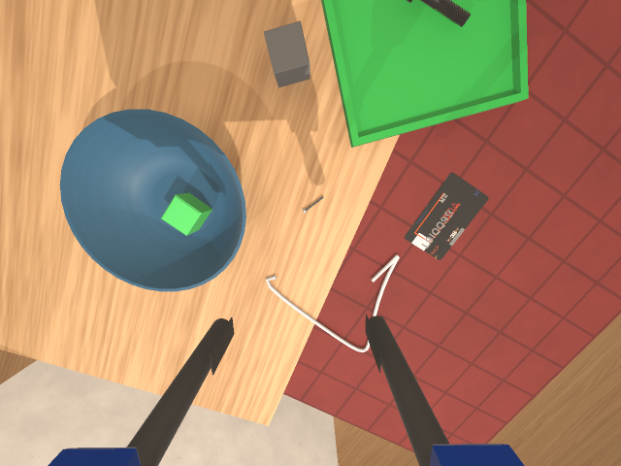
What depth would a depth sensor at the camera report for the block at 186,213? About 21.5 cm.
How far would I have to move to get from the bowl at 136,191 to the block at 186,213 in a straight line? About 7.0 cm.
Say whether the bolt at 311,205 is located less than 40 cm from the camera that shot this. Yes.
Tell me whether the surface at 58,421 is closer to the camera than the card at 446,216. No.
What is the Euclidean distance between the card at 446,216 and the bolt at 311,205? About 15.2 cm.
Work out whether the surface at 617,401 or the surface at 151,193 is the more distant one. The surface at 617,401.
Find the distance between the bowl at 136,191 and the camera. About 23.4 cm.
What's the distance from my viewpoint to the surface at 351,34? About 20.6 cm.
